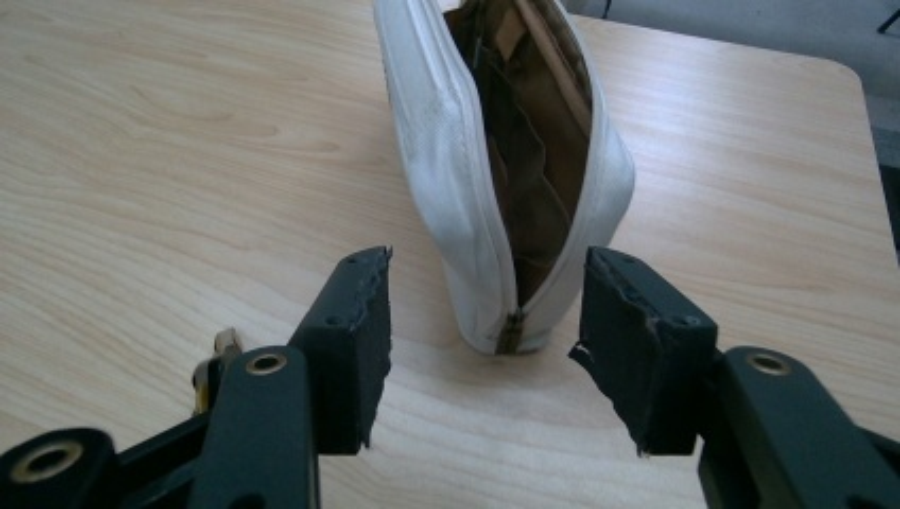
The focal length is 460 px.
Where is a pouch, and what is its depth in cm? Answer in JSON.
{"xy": [516, 158], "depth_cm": 22.9}
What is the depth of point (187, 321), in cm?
23.1
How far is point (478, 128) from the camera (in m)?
0.150
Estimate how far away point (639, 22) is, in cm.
169.4
